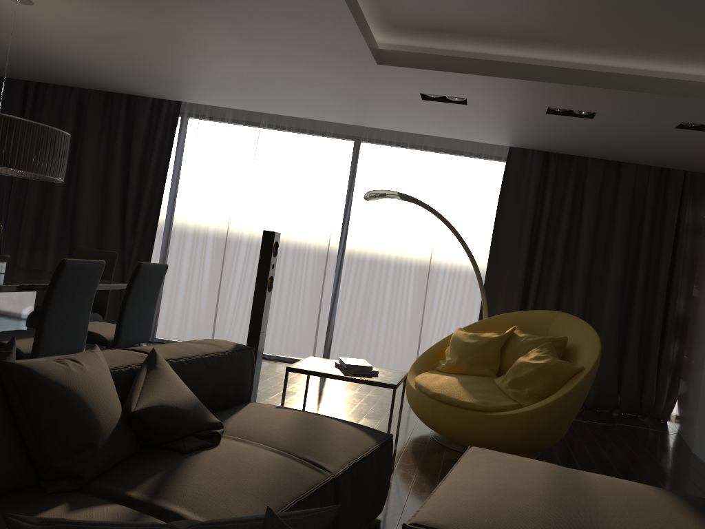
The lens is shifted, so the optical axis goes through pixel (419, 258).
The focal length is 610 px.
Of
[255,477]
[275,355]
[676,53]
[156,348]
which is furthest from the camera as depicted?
[275,355]

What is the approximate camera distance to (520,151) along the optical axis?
6.11 meters

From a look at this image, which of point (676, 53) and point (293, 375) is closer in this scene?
point (676, 53)

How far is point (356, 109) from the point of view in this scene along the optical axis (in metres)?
5.36

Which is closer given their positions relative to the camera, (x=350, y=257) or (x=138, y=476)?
(x=138, y=476)

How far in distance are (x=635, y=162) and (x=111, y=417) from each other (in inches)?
206

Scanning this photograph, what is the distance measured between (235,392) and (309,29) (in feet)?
7.06

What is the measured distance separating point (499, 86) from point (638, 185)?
260cm

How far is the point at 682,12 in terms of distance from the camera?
315cm

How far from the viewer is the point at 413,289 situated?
6464 mm

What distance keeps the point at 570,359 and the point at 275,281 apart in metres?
3.45

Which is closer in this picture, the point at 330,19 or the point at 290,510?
the point at 290,510

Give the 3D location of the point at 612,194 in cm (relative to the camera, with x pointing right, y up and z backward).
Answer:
(196, 65, -613)

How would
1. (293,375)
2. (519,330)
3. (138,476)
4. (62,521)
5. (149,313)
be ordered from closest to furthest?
(62,521) < (138,476) < (149,313) < (519,330) < (293,375)

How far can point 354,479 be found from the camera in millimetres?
2351

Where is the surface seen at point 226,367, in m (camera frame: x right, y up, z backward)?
(-0.90, -0.51, -2.84)

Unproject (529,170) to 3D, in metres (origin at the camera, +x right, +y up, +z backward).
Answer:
(1.11, 0.89, -6.11)

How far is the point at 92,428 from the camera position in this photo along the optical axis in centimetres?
178

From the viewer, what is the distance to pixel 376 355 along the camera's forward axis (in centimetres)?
640

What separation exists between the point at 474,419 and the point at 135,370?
7.09 ft

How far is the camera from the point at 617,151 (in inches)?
218

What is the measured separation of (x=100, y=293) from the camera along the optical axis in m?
4.82

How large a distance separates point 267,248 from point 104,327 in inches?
58.2
